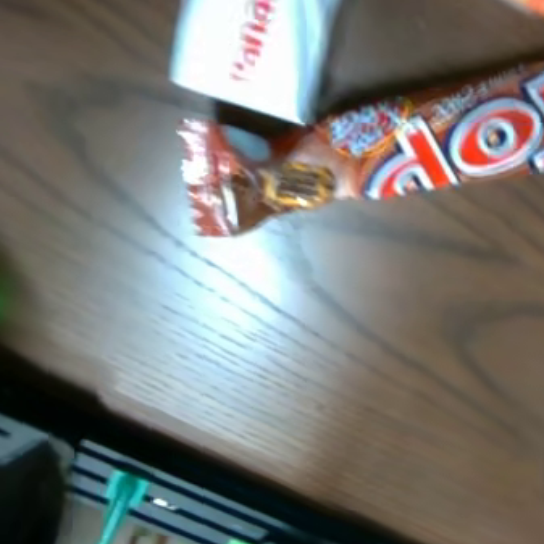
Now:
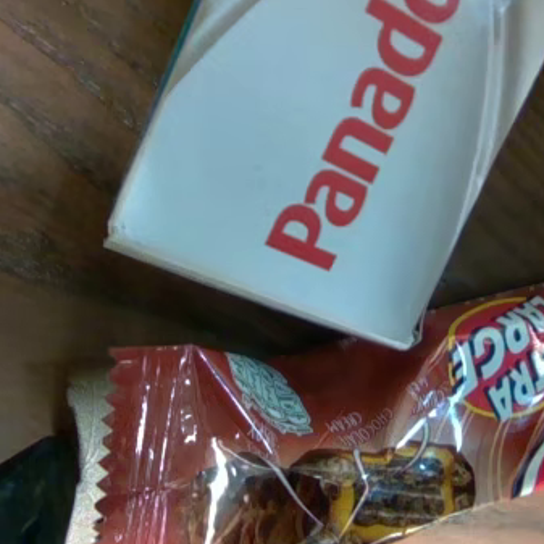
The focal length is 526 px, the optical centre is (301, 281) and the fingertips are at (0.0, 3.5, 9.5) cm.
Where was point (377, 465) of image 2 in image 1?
[284, 172]
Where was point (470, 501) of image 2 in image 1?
[333, 192]
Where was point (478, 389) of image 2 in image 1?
[341, 141]
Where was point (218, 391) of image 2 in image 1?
[220, 142]
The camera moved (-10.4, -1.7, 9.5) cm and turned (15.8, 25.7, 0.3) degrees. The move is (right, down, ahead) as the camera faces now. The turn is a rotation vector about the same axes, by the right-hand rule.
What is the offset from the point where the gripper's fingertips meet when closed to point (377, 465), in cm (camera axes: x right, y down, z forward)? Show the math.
In image 1: (284, 172)
Lens distortion: small
Without the rotation = (284, 172) rotated by (-15.8, -25.7, -0.3) degrees = (28, 318)
Parallax in x = 28 − 377 = -349 px
Pixels from centre = 28 − 301 = -273 px
Depth = (focal length × move right − pixels from centre × move ahead) ÷ parallax = (526 × (-10.4) − (-273) × 9.5) ÷ (-349) = (-5470.4 − (-2593.5)) ÷ (-349) = -2876.9 ÷ (-349) = 8.2 cm
Right of the camera = (x − centre x) × depth ÷ focal length = (377 − 301) × 8.2 ÷ 526 = 1.2 cm
Down from the camera = (y − centre y) × depth ÷ focal length = (465 − 281) × 8.2 ÷ 526 = 2.9 cm
Offset = (right, down, depth) − fingertips = (1.2, 2.9, 8.2) − (0.0, 3.5, 9.5) = (1.2, -0.6, -1.3) cm
Between the fingers? maybe
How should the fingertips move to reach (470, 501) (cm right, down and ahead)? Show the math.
In image 1: (333, 192)
Lens distortion: small
Without the rotation = (333, 192) rotated by (-15.8, -25.7, -0.3) degrees = (85, 340)
Parallax in x = 85 − 470 = -385 px
Pixels from centre = 85 − 301 = -216 px
Depth = (focal length × move right − pixels from centre × move ahead) ÷ parallax = (526 × (-10.4) − (-216) × 9.5) ÷ (-385) = (-5470.4 − (-2052)) ÷ (-385) = -3418.4 ÷ (-385) = 8.9 cm
Right of the camera = (x − centre x) × depth ÷ focal length = (470 − 301) × 8.9 ÷ 526 = 2.9 cm
Down from the camera = (y − centre y) × depth ÷ focal length = (501 − 281) × 8.9 ÷ 526 = 3.7 cm
Offset = (right, down, depth) − fingertips = (2.9, 3.7, 8.9) − (0.0, 3.5, 9.5) = (2.9, 0.2, -0.6) cm
Between the fingers? maybe
